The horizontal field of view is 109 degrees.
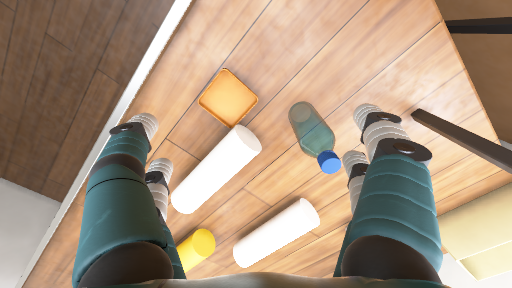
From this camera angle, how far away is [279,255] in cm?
83.2

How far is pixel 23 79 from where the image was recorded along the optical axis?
3.855 feet

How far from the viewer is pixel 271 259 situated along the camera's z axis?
84.9 cm

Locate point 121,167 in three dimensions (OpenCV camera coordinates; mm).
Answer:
(-50, 9, 69)

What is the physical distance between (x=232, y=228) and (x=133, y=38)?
1.167m

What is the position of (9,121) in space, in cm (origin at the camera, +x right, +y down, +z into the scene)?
(-175.3, -16.0, 132.1)

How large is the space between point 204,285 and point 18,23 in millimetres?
1771

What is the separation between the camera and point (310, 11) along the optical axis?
370 millimetres

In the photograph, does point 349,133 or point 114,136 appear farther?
point 349,133

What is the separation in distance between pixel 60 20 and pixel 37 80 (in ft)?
1.469

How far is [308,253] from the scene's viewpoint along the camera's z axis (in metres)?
0.826

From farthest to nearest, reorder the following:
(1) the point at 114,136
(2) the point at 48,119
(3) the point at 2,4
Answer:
(2) the point at 48,119 → (3) the point at 2,4 → (1) the point at 114,136

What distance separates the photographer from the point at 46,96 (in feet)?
4.043

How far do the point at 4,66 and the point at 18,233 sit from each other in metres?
1.262

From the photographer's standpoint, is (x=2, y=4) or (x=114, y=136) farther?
(x=2, y=4)

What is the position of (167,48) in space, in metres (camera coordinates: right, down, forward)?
(-0.191, -0.206, 0.402)

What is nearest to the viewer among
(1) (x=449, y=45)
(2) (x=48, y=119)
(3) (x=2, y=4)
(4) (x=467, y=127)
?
(1) (x=449, y=45)

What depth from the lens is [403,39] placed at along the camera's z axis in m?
0.397

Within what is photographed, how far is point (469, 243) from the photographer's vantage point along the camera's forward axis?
603mm

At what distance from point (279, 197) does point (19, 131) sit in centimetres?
197.4

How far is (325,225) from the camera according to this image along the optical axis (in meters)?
0.724

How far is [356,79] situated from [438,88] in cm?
20.8

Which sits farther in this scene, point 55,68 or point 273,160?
point 55,68
